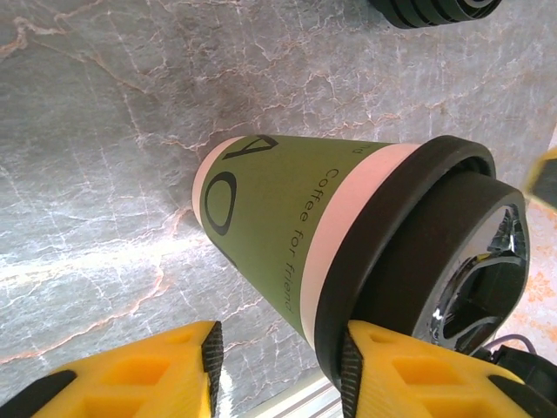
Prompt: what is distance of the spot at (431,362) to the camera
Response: approx. 6.9 centimeters

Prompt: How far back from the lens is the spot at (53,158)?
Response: approx. 13.2 centimeters

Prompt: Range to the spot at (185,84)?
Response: approx. 15.5 centimeters

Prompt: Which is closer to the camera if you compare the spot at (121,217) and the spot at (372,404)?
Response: the spot at (372,404)

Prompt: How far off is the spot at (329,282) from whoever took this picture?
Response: approx. 8.5 centimeters

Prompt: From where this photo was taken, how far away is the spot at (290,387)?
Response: approx. 28.3 centimeters

